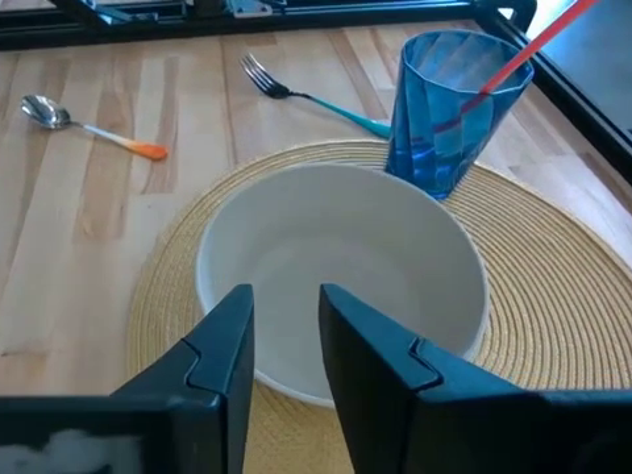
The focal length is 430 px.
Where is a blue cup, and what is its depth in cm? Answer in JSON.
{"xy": [445, 119], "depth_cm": 29.9}
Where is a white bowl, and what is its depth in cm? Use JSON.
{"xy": [331, 223], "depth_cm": 32.5}
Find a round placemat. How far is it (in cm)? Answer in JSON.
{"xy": [579, 335], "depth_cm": 28.8}
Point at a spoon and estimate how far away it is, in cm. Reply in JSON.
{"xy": [38, 105], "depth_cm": 43.3}
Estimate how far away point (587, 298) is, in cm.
30.6
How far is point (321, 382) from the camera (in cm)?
27.1
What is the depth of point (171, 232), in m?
0.353
